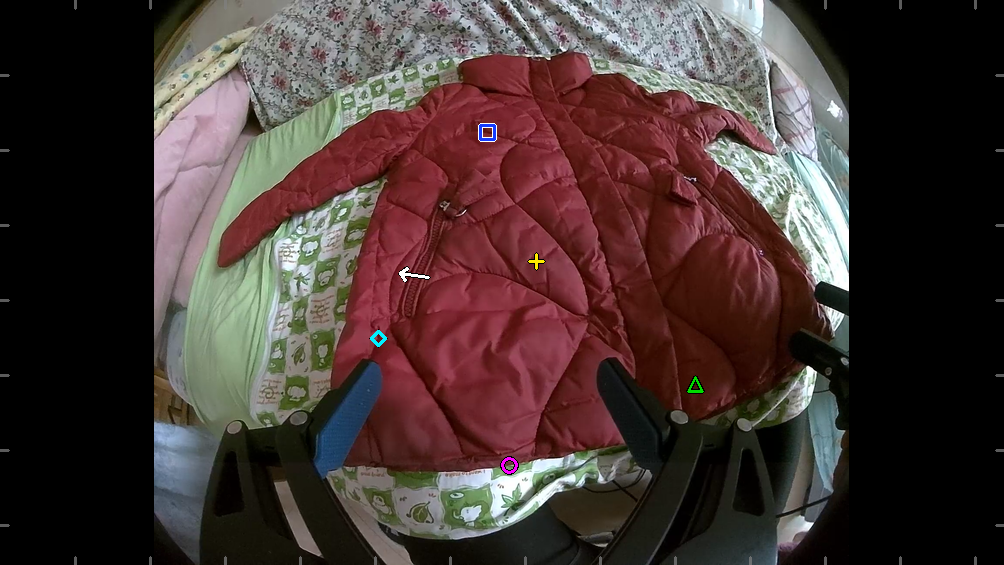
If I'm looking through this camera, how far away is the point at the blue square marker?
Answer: around 31.7 cm
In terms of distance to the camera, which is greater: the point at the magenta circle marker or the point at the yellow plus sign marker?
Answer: the point at the yellow plus sign marker
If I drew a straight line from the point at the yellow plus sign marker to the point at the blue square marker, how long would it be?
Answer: around 20.5 cm
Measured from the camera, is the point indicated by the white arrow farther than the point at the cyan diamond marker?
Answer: yes
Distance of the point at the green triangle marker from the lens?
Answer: around 16.0 cm
